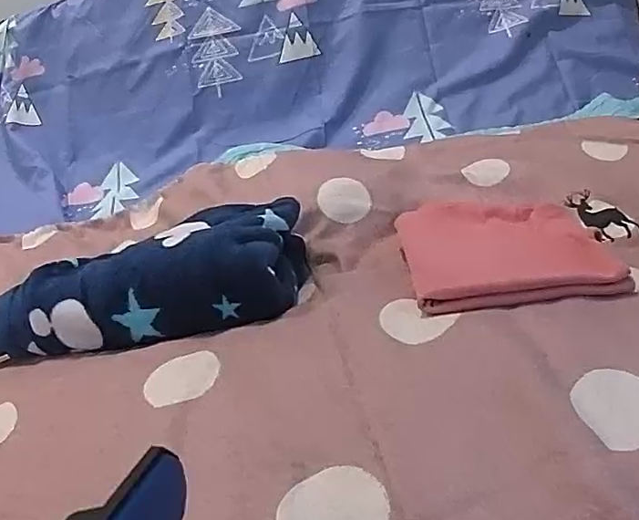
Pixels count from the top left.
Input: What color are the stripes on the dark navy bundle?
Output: The navy bundle has no stripes; it is patterned with stars and pale rounded shapes.
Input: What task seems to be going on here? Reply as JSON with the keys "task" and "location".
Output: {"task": "folding or arranging cloth items", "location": "bed"}
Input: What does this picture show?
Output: Two bundles of fabric, one dark and patterned and one plain and neatly folded, lie on a spotted cover in front of a sheet printed with trees and mountains.
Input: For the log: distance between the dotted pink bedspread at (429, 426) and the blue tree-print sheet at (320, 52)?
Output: Estimated: 88.3 centimetres.
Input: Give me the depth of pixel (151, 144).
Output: Close to 106.3 centimetres.
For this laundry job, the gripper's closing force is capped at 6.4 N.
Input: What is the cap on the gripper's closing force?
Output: The closing force is capped at 6.4 N.
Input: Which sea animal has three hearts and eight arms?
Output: An octopus has three hearts and eight arms.
